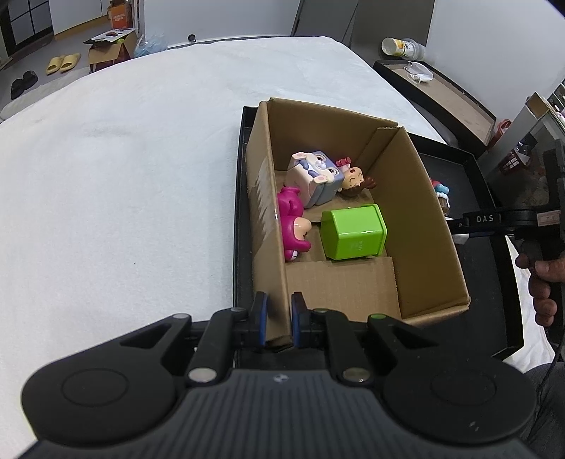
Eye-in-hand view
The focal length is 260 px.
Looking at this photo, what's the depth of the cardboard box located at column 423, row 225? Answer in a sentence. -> Seen from the camera, the cardboard box located at column 423, row 225 lies at a depth of 0.218 m.
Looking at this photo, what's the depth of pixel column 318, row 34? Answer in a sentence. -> Seen from the camera, pixel column 318, row 34 lies at a depth of 1.163 m.
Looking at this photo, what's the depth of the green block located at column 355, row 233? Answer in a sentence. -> Seen from the camera, the green block located at column 355, row 233 lies at a depth of 0.226 m.
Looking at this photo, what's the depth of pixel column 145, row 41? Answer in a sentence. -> Seen from the camera, pixel column 145, row 41 lies at a depth of 0.927 m.
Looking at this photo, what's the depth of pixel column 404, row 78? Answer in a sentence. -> Seen from the camera, pixel column 404, row 78 lies at a depth of 0.505 m.
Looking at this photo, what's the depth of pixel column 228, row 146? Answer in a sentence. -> Seen from the camera, pixel column 228, row 146 lies at a depth of 0.311 m.
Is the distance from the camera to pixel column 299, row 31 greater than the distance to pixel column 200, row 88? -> Yes.
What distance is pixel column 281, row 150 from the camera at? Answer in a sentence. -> Seen from the camera, pixel column 281, row 150 lies at a depth of 0.264 m.
